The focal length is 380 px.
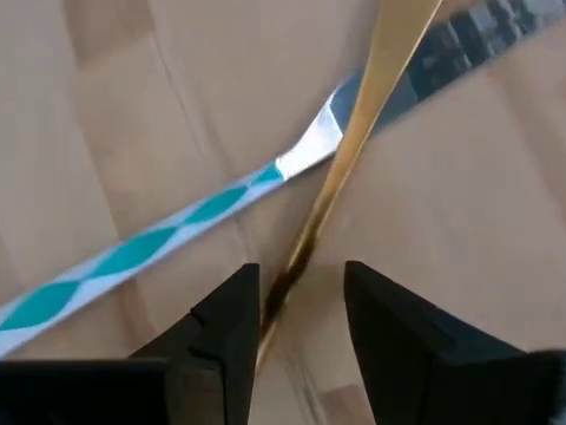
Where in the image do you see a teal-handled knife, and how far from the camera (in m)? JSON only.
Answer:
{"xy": [155, 247], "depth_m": 0.112}

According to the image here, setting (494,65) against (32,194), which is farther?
(32,194)

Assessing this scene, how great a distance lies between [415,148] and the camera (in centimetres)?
10.6

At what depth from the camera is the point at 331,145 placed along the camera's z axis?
0.109 meters

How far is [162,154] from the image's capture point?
11.7cm

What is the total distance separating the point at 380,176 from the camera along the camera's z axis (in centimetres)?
10.8

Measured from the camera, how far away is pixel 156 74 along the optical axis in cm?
11.7

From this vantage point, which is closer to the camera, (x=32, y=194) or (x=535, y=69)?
(x=535, y=69)

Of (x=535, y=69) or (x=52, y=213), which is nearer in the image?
(x=535, y=69)

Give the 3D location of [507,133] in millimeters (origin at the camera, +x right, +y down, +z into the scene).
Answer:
(59, -21, 103)

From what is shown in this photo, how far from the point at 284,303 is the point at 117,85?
0.086 meters

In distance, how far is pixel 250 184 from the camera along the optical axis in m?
0.110

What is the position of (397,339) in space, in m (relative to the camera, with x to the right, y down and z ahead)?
(0.021, 0.024, 0.072)

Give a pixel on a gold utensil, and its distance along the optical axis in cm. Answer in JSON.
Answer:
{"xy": [337, 177], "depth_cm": 10.9}

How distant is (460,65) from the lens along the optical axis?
4.10 inches

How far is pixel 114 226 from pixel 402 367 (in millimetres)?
93

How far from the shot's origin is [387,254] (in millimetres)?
108

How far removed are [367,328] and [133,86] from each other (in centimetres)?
9.9

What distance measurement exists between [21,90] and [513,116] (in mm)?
152
